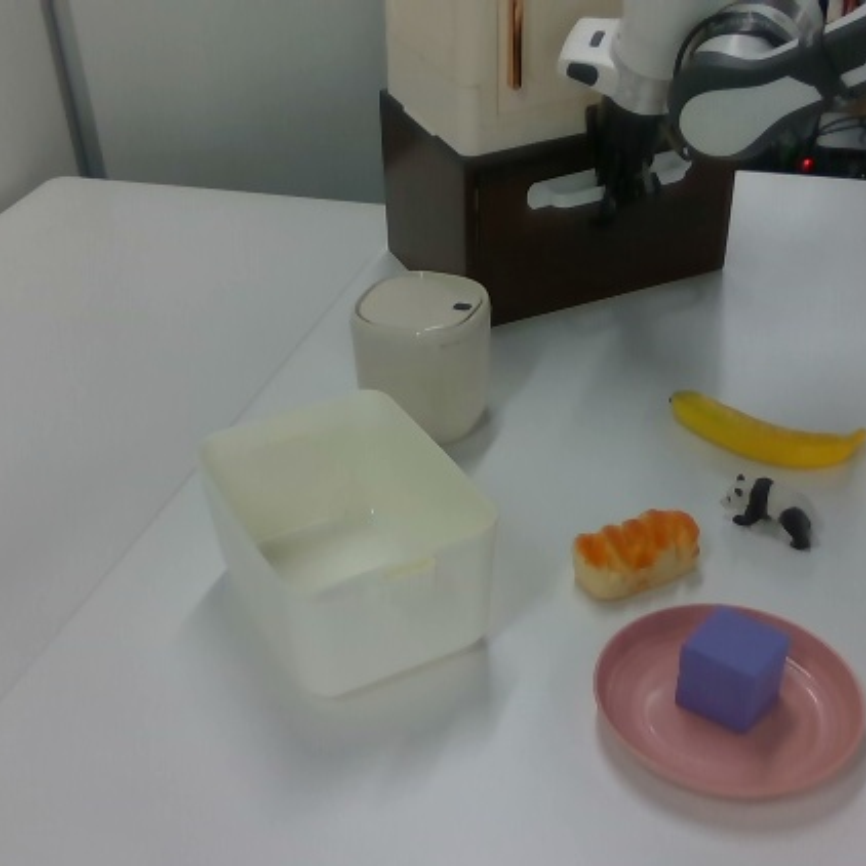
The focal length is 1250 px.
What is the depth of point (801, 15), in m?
1.093
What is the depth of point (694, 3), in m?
1.096
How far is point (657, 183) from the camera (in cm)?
129.8
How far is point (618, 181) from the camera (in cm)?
134.4
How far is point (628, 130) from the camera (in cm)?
125.2
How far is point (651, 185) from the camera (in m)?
1.297
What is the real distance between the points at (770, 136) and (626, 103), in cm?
18.4
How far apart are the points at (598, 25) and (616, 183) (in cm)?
17.8
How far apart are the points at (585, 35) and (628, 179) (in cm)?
18.4
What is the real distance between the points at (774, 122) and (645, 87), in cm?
16.9
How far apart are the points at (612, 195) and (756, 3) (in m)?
0.306
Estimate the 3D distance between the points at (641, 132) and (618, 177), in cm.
8.8
